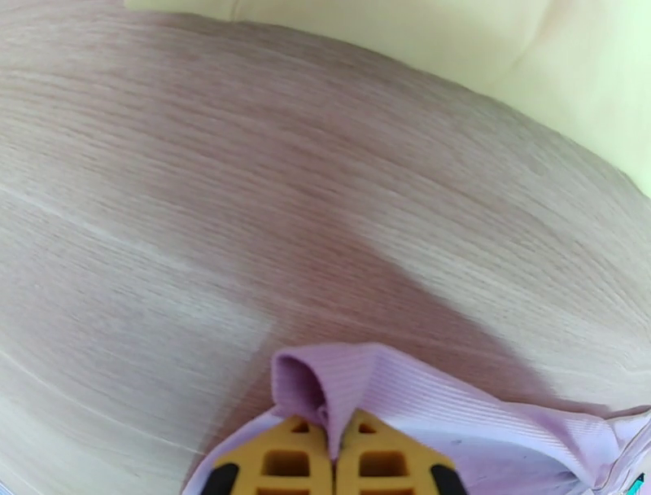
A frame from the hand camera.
[INFO] the spot at pixel (89, 70) depth estimate: 0.085 m
[INFO] the spot at pixel (317, 35) z distance from camera: 0.093 m
[INFO] camera-nearest of the spot at pixel (332, 114) and the spot at pixel (342, 449): the spot at pixel (342, 449)
[INFO] Euclidean the spot at pixel (89, 70)–the spot at pixel (332, 114): 0.094 m
[INFO] the spot at pixel (329, 167) depth: 0.105 m
[INFO] camera-to-spot at pixel (394, 225) distance: 0.112 m
[INFO] the spot at pixel (141, 15) distance to camera: 0.083 m
